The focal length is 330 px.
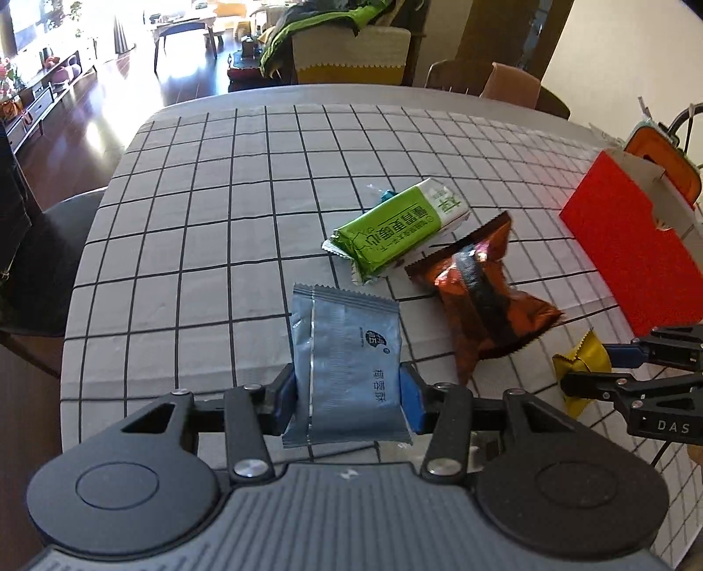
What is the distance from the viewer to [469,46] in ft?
5.54

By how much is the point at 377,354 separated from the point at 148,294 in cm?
17.3

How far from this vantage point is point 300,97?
0.40 metres

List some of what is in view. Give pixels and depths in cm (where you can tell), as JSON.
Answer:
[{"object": "red open-topped box", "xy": [632, 245]}, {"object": "crumpled red-brown foil bag", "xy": [483, 294], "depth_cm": 18.6}, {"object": "green-and-white packet", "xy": [394, 228], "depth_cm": 24.3}, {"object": "grey-blue snack packet", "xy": [348, 351], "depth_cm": 15.1}]

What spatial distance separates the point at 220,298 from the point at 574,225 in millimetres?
381

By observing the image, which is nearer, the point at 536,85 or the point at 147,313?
the point at 147,313

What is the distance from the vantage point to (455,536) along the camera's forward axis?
40 mm

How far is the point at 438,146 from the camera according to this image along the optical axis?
1.221 ft

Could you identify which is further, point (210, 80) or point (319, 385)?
point (210, 80)

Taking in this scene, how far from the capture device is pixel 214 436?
6.60 inches

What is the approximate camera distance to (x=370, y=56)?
4.907ft

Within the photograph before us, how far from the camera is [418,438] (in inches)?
7.26

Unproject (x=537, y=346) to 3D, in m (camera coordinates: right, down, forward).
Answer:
(0.154, 0.043, 0.233)

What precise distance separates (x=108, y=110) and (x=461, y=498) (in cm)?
306.2

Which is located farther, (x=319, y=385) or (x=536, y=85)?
(x=536, y=85)

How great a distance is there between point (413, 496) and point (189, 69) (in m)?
3.39

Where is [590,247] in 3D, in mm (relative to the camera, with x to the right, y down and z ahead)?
(281, -52, 303)

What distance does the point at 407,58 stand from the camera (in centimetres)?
162.2
